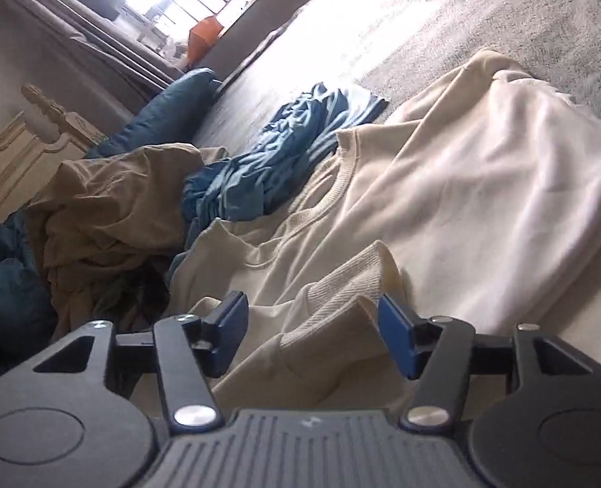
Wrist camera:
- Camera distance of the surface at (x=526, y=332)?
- ~3.2 in
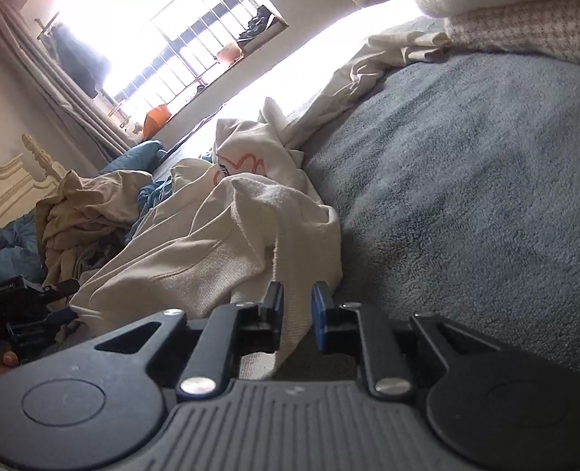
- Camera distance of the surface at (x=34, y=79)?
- ~67.4 in
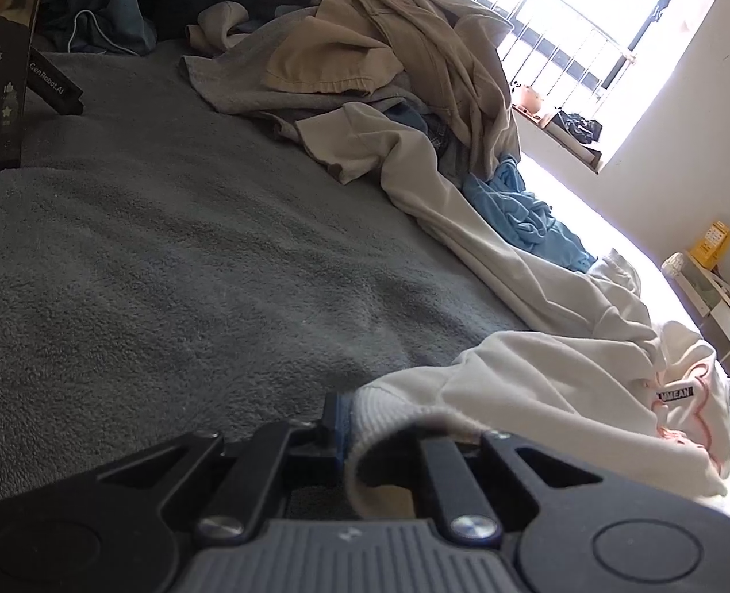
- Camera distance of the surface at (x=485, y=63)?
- ~19.4 in
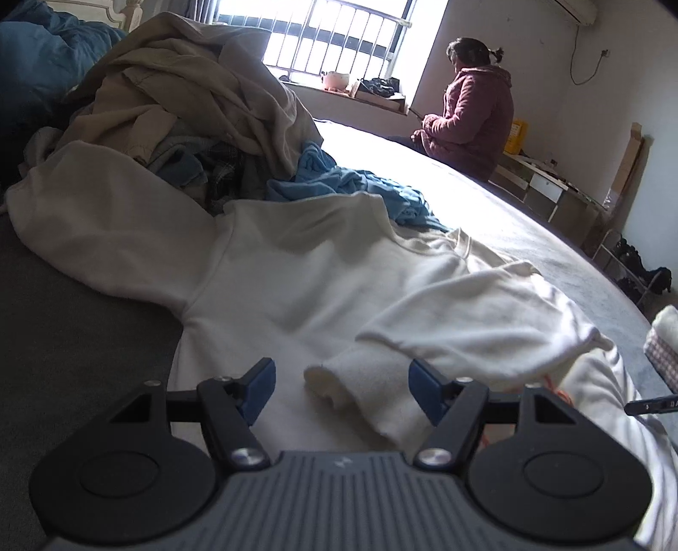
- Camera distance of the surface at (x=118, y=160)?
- ~9.8 in
